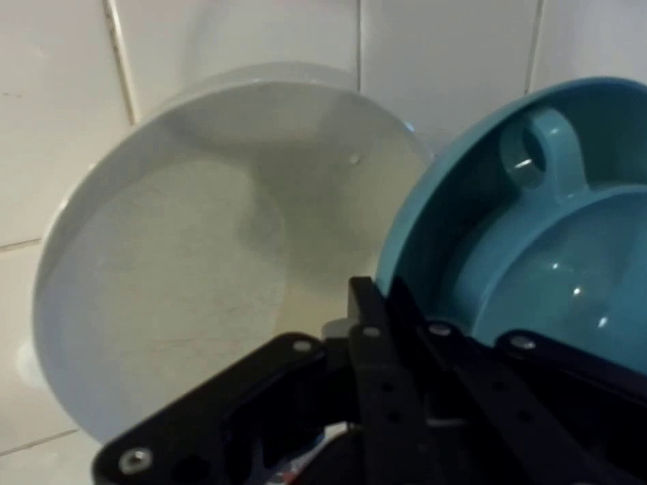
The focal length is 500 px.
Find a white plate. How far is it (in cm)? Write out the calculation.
Position in the image: (221, 224)
Endpoints: (35, 329), (408, 129)
Size in the image = √((408 − 35)² + (329 − 129)²) = 423 px
True size ≈ 18.8 cm
Depth = focal length × true size ÷ size in the image = 500 × 18.8 ÷ 423 = 22.2 cm
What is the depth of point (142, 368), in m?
0.261
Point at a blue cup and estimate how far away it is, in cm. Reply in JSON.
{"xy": [579, 268], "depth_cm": 19.3}
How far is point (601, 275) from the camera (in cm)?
19.3
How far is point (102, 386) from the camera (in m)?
0.248
